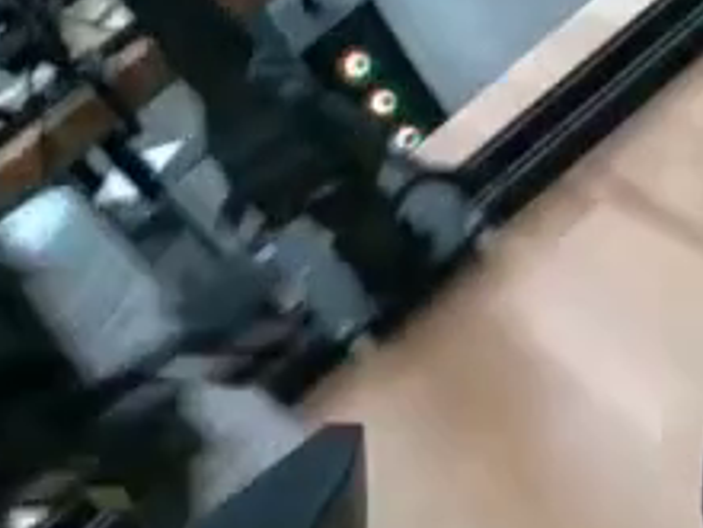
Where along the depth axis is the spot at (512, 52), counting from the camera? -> Around 301.6 centimetres.
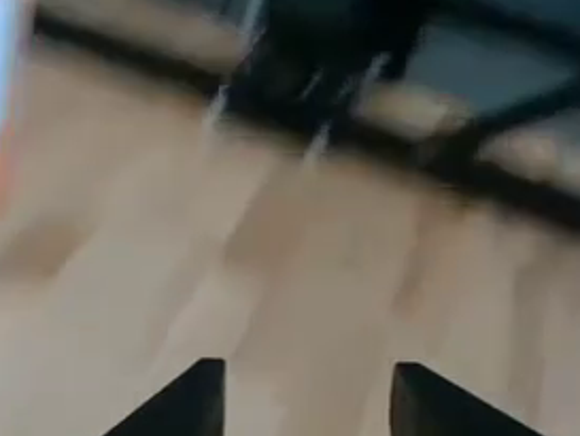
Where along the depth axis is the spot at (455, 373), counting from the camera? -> Around 50.6 centimetres.
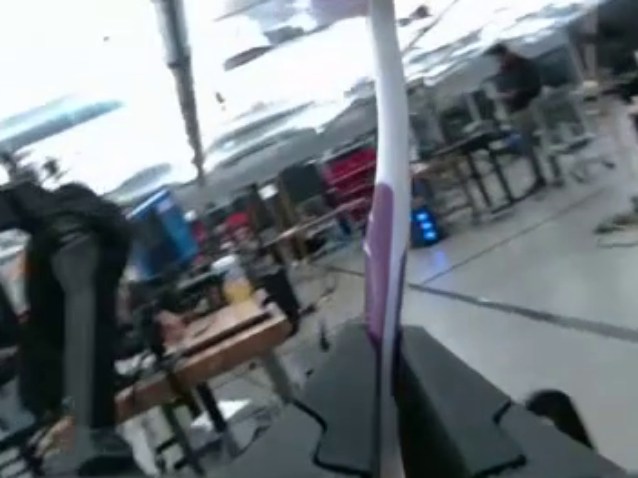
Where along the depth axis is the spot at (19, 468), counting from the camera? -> Around 181.3 centimetres.
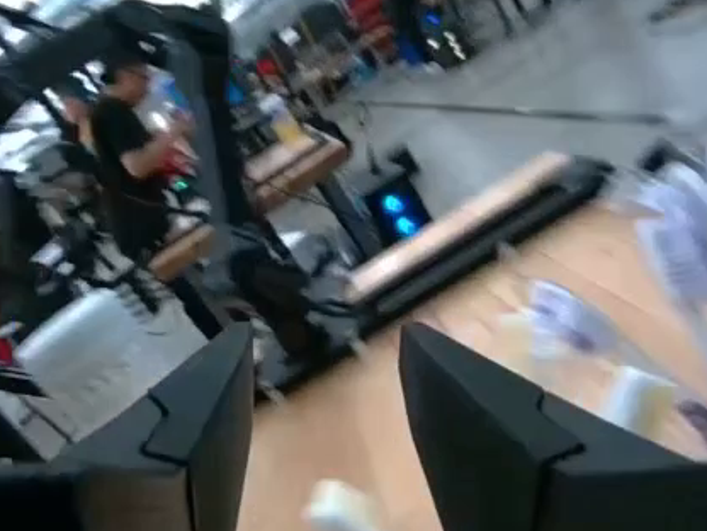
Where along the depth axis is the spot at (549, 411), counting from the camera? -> Around 7.4 centimetres.
